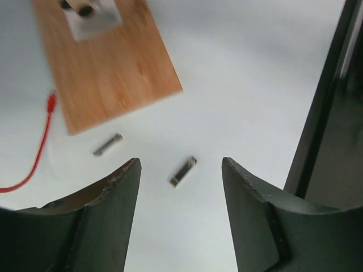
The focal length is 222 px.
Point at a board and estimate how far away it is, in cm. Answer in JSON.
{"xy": [108, 68], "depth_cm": 41.1}
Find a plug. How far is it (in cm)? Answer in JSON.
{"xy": [51, 102], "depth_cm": 41.8}
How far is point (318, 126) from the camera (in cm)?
37.8
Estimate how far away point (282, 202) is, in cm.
7.8
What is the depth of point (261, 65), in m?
0.404
